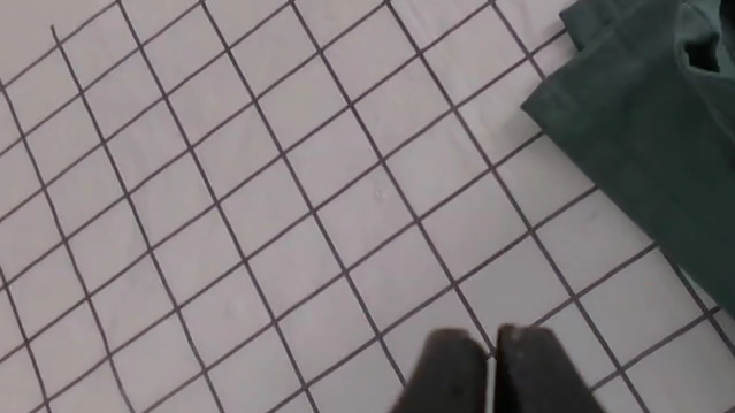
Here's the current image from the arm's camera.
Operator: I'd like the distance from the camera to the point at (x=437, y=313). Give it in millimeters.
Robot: 527 millimeters
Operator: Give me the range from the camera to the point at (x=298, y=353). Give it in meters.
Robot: 0.555 meters
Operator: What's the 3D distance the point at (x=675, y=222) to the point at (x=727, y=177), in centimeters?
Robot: 3.2 centimeters
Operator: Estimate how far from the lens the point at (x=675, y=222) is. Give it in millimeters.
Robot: 470 millimeters
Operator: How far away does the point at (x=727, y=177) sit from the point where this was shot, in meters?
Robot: 0.457 meters
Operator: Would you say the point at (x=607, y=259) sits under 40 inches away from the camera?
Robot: yes
